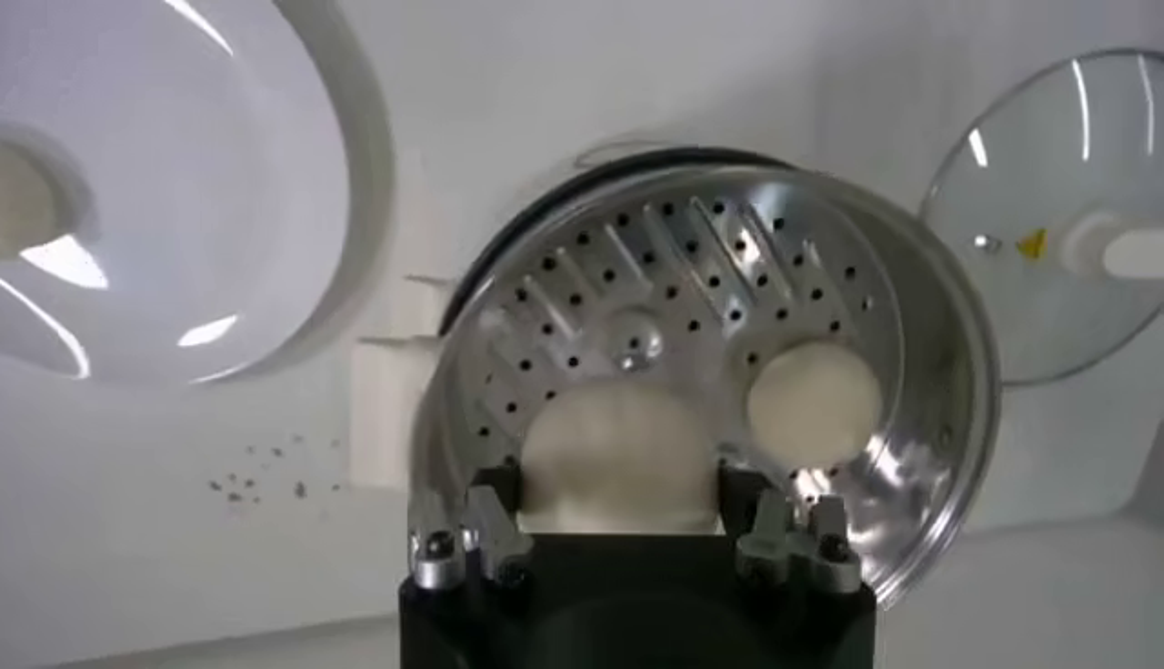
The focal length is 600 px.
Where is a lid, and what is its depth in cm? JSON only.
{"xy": [1064, 202], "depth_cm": 51.2}
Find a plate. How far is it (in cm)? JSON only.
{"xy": [275, 184], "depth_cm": 41.4}
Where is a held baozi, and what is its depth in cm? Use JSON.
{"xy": [617, 455], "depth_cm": 22.6}
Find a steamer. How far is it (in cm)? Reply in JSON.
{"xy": [910, 328], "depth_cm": 34.9}
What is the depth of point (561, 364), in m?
0.35
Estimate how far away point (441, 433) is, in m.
0.33
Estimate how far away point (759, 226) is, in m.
0.33
